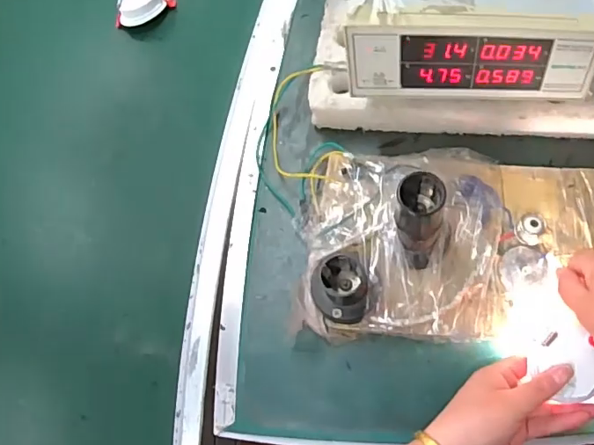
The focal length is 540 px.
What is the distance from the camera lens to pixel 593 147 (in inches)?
19.19

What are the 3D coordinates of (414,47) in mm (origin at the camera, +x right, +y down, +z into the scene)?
(90, -137, 400)

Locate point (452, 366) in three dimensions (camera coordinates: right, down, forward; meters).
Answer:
(0.127, 0.127, 0.443)

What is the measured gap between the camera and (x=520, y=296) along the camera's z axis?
42.9cm

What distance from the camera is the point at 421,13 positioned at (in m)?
0.38

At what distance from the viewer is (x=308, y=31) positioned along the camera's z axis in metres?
0.60

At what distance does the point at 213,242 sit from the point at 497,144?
0.30 m

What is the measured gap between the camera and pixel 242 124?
0.57 meters

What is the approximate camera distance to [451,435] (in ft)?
1.16

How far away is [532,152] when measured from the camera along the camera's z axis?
498 millimetres

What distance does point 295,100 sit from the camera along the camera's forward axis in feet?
1.85

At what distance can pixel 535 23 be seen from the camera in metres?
0.36

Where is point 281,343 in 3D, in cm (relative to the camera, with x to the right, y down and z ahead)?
(-1.7, 10.6, 47.3)
